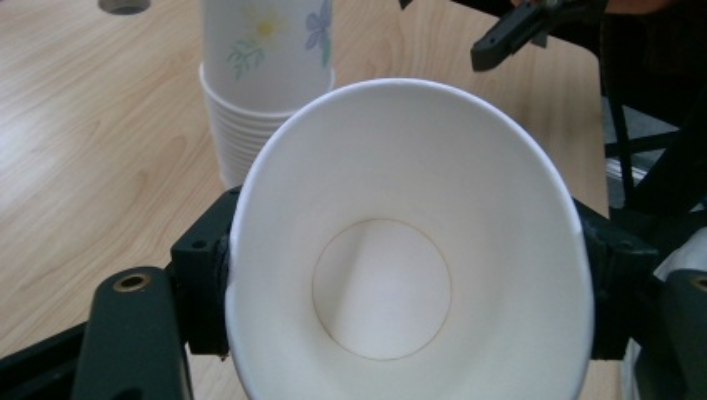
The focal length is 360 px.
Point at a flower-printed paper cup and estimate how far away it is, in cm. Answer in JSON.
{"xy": [269, 70], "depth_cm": 16.6}
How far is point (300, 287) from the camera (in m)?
0.11
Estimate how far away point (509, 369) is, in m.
0.08
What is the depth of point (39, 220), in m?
0.23
